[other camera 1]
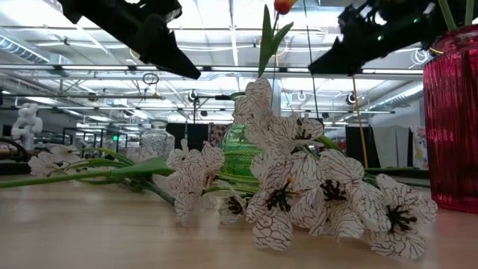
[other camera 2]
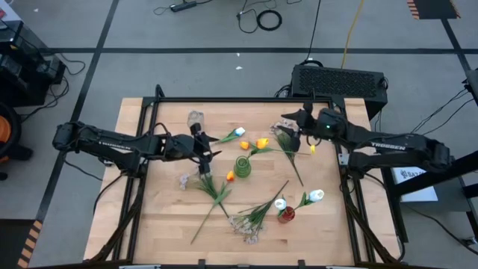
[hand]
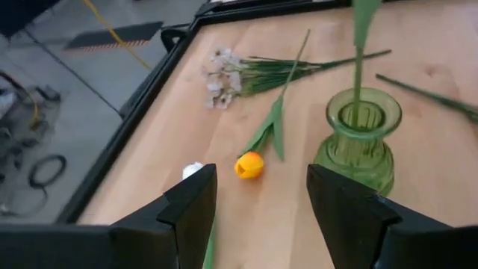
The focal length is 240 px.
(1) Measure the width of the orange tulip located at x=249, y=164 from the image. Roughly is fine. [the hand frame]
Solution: 0.04 meters.
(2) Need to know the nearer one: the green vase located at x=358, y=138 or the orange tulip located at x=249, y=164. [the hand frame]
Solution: The green vase.
